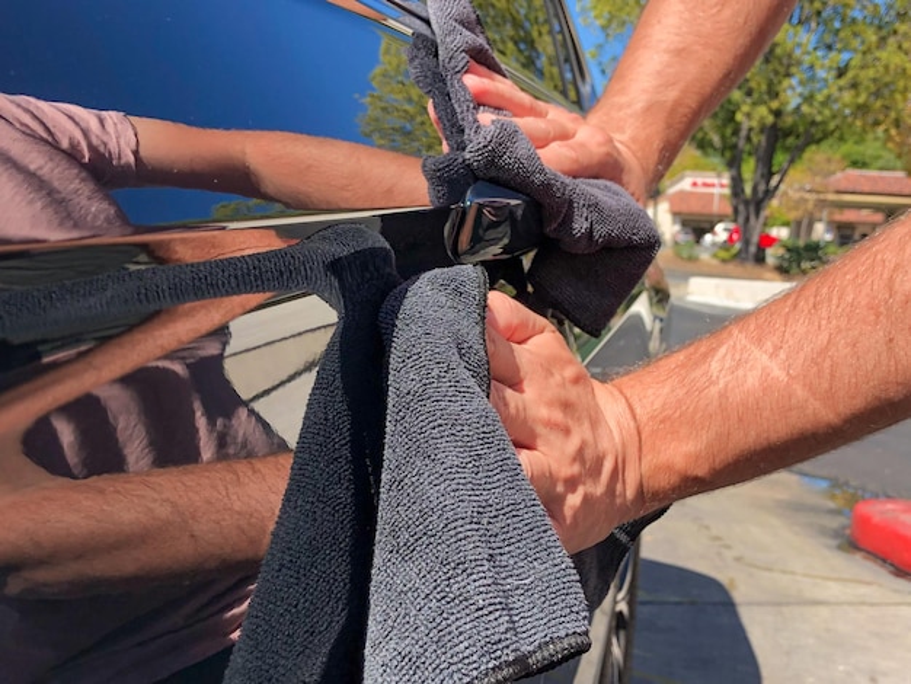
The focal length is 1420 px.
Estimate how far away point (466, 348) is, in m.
0.734
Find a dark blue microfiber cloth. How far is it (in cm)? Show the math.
Pixel: (460, 511)
Edges: (428, 272), (483, 680)
Apparent size = √((483 - 428)² + (680 - 272)²) = 412 px
Actual size ≈ 20.0 cm
Distance = focal length · actual size / apparent size = 1420 · 20.0 / 412 = 68.9 cm
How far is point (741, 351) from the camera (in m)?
0.923
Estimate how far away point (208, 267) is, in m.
0.723
